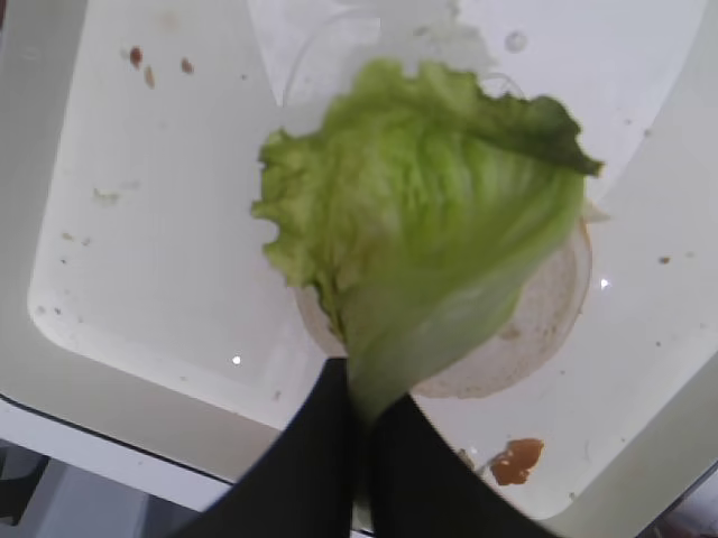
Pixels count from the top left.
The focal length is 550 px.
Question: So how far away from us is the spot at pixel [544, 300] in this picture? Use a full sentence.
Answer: The camera sees the spot at pixel [544, 300] at a depth of 17.2cm.

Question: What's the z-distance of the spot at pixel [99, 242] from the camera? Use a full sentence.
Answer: The estimated depth of the spot at pixel [99, 242] from the camera is 19.2cm.

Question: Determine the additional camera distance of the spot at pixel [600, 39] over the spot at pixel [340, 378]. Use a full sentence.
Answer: Behind the spot at pixel [340, 378], at a greater camera distance, sits the spot at pixel [600, 39], by 4.7cm.

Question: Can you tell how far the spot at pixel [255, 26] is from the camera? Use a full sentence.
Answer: In this image, the depth of the spot at pixel [255, 26] is roughly 15.8cm.

